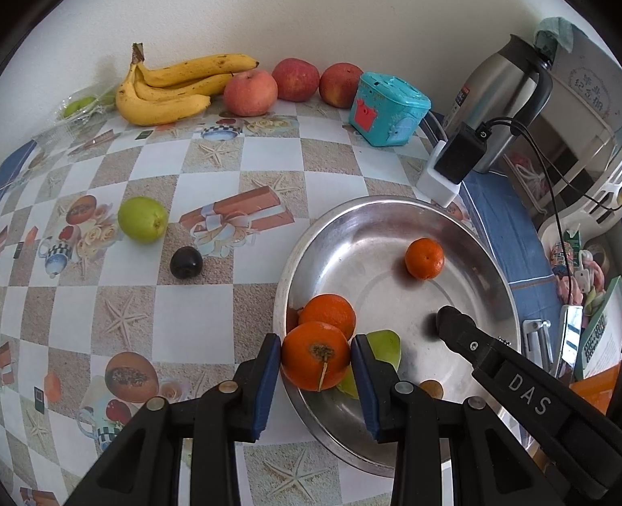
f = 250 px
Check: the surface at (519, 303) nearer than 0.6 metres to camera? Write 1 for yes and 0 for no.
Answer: 1
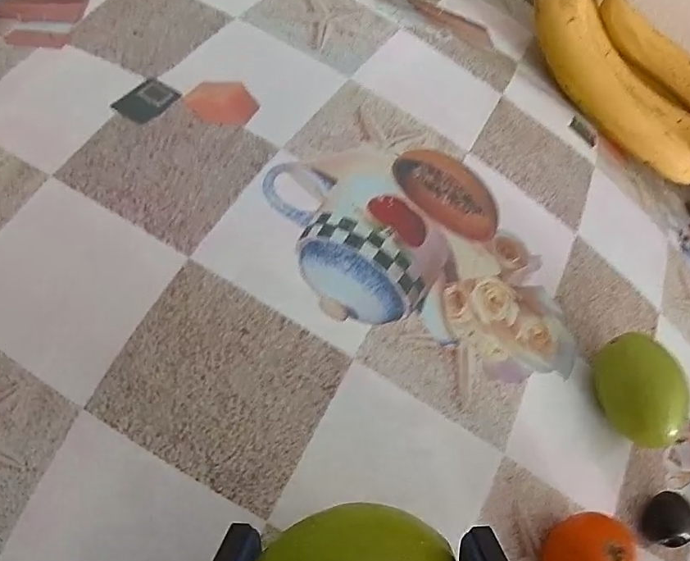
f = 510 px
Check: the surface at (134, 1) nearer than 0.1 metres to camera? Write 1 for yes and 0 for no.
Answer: 0
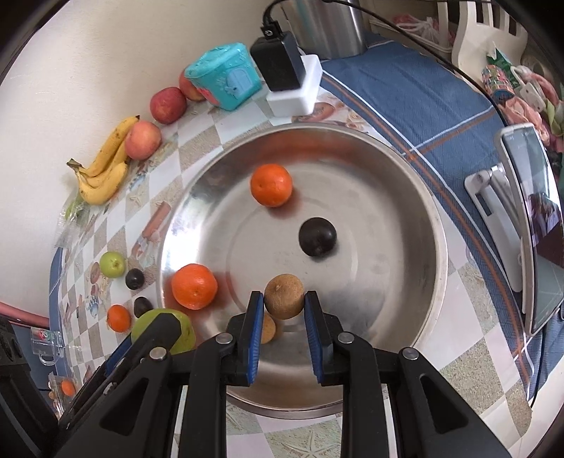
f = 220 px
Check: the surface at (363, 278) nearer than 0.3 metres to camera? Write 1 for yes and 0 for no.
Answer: 1
